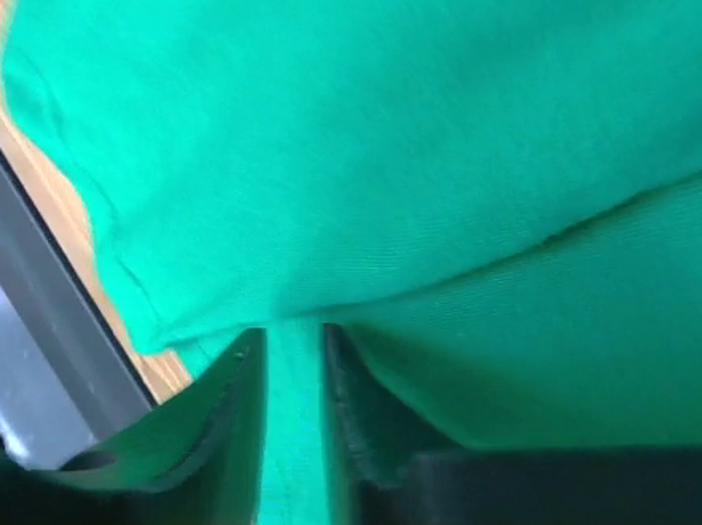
Prompt: Estimate the camera's range to the spot at [471, 296]. Reply in plain English.
Response: Measured from the camera, the spot at [471, 296] is 13.6 cm away.

Prompt: Estimate the camera's range to the spot at [693, 365]. Reply in plain English.
Response: Measured from the camera, the spot at [693, 365] is 11.2 cm away.

Prompt: Estimate the camera's range to the spot at [503, 69]. Reply in plain English.
Response: Measured from the camera, the spot at [503, 69] is 10.8 cm away.

Prompt: Estimate the camera's range to the spot at [261, 287]. Reply in plain English.
Response: Measured from the camera, the spot at [261, 287] is 16.8 cm away.

Prompt: Estimate the camera's range to the spot at [237, 299]. Reply in plain English.
Response: Measured from the camera, the spot at [237, 299] is 17.7 cm away.

